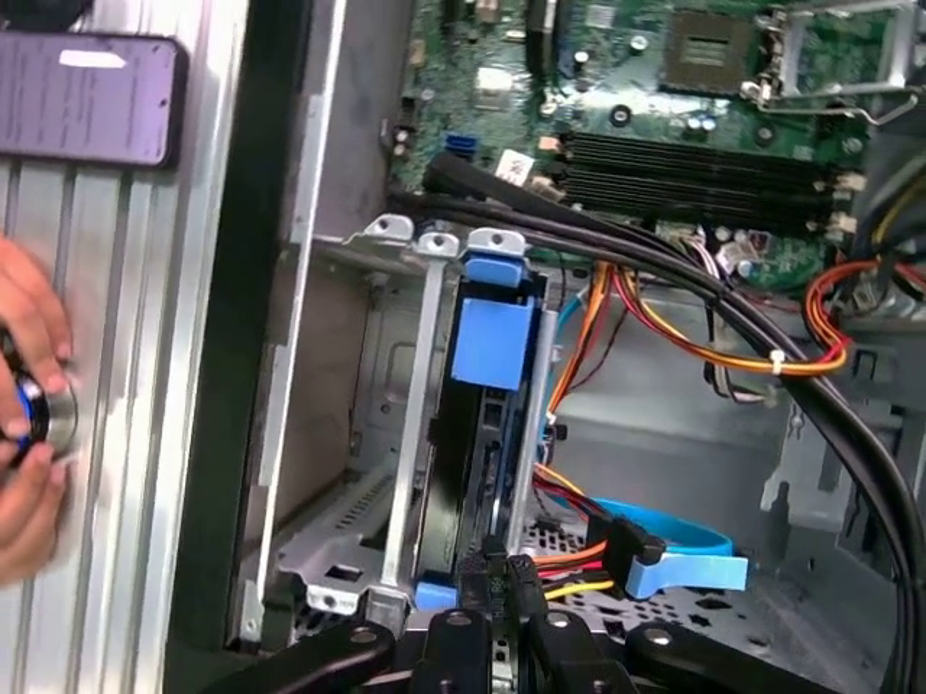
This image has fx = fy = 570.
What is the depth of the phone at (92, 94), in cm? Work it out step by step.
Actual size ≈ 7.8 cm
Edges: (89, 164), (95, 34)
Size in the image = √((95 - 89)² + (164 - 34)²) = 130 px
Distance = focal length × actual size / size in the image = 570 × 7.8 / 130 = 34.2 cm
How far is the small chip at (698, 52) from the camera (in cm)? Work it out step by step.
Actual size ≈ 4.1 cm
Edges: (666, 48), (746, 59)
Size in the image = √((746 - 666)² + (59 - 48)²) = 81 px
Distance = focal length × actual size / size in the image = 570 × 4.1 / 81 = 28.9 cm
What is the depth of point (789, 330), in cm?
30.4
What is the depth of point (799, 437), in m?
0.261
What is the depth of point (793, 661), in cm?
21.5
